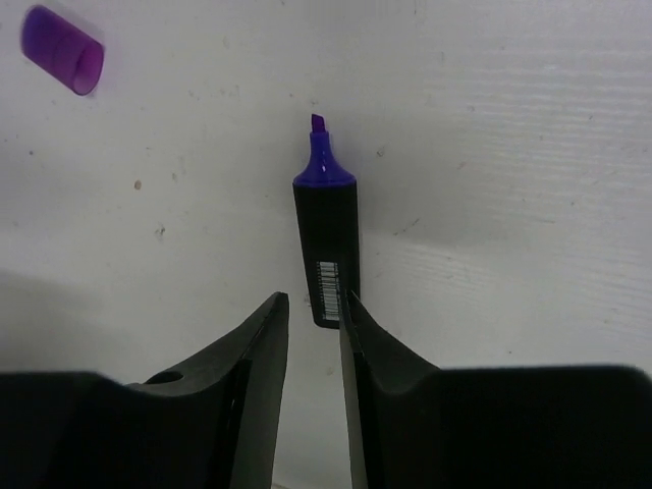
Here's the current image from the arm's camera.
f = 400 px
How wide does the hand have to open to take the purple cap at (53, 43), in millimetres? roughly 24 millimetres
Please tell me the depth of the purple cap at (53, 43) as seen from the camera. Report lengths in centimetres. roughly 17.5 centimetres
